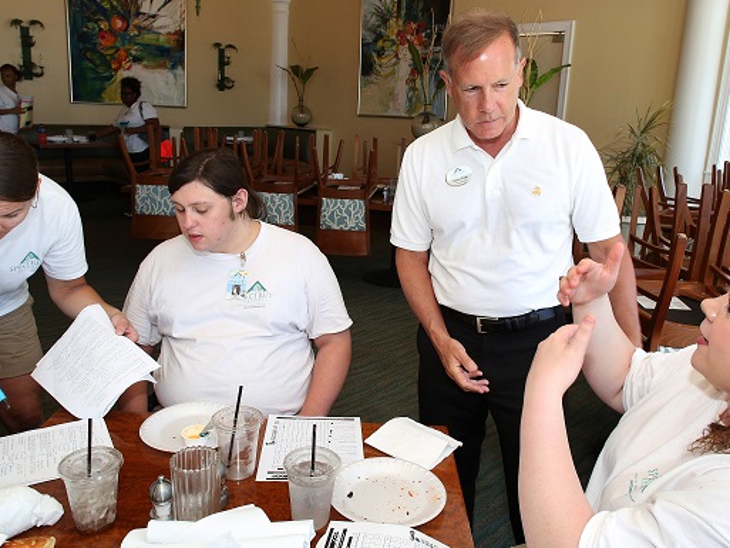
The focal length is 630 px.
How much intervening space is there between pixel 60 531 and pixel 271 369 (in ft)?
2.42

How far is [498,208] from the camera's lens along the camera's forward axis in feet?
5.58

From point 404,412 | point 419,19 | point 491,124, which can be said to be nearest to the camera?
point 491,124

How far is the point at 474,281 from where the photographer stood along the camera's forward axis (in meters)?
1.72

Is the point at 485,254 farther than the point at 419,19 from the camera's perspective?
No

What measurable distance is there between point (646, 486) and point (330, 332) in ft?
3.35

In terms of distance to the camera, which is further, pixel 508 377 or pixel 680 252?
pixel 680 252

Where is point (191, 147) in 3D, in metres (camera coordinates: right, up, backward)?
(-2.31, 1.69, -8.42)

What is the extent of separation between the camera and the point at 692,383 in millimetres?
1118

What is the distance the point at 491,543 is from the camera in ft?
7.02

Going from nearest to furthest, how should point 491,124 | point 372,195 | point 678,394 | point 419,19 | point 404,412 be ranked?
1. point 678,394
2. point 491,124
3. point 404,412
4. point 372,195
5. point 419,19

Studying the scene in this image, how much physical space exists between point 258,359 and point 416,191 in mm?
659

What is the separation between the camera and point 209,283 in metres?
1.76

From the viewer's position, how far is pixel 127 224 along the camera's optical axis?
23.3ft

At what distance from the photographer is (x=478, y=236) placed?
172cm

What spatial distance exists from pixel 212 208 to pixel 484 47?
83 cm

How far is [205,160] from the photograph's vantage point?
1751mm

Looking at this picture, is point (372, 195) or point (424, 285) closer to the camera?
point (424, 285)

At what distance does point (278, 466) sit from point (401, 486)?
0.26 metres

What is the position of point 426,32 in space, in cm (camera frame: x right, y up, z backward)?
(80, 315, -813)

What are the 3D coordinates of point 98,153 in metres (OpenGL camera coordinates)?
(-3.63, 1.66, -8.68)

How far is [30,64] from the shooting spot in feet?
26.2

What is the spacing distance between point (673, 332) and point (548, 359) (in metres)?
1.80
